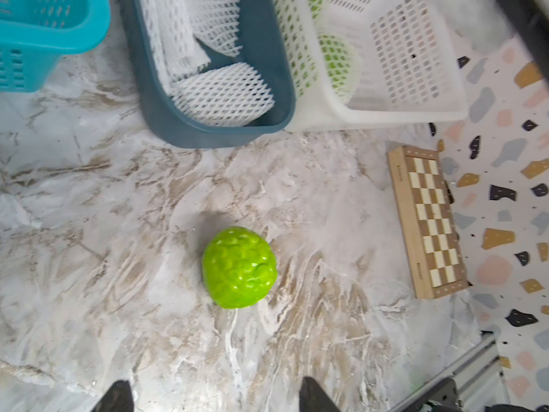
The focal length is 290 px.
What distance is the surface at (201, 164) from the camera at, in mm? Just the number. 312
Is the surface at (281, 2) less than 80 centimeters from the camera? Yes
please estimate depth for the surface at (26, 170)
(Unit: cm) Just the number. 20.1
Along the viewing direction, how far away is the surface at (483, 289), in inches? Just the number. 27.1
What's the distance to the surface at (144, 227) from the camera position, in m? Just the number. 0.254
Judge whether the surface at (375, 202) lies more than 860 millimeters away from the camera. No
